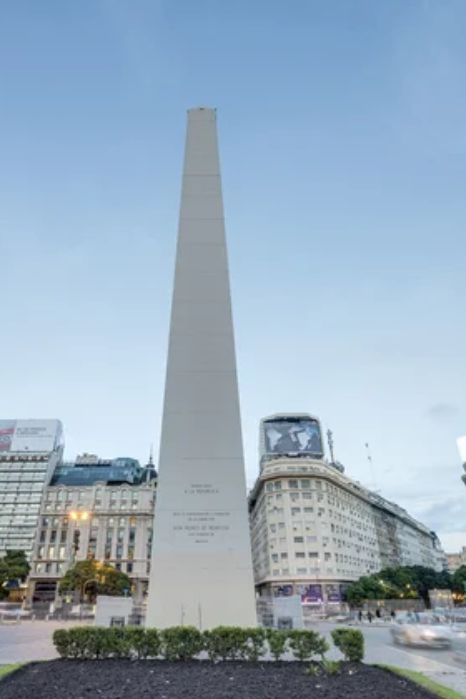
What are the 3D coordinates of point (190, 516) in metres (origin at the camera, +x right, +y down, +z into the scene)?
(-1.31, 5.17, 14.07)

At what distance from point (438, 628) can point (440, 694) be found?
16283mm

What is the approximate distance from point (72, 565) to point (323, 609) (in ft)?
138

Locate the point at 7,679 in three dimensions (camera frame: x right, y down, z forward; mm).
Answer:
(-4404, 6514, 8663)

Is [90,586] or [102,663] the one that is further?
[90,586]

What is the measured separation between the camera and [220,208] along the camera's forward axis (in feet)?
62.2

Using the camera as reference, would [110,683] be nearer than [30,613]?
Yes

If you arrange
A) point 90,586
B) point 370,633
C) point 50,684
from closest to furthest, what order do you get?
point 50,684 < point 370,633 < point 90,586

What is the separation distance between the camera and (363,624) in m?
37.9

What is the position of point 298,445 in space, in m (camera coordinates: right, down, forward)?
(10.56, 16.48, 78.69)

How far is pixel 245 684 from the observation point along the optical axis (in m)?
7.82

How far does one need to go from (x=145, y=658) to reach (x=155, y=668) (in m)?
1.45

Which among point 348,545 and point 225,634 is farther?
point 348,545

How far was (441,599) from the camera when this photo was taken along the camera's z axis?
71096 millimetres

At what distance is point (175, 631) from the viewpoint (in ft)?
34.3

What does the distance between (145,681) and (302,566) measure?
6661 cm

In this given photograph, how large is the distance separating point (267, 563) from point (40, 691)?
2843 inches

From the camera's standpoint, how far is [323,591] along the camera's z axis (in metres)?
66.3

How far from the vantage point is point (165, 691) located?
284 inches

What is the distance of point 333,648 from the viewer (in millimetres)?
14815

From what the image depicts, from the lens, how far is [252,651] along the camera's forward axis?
10423 mm

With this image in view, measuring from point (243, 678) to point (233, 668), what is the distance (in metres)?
1.09

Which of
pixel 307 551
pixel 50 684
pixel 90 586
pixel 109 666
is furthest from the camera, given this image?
pixel 307 551
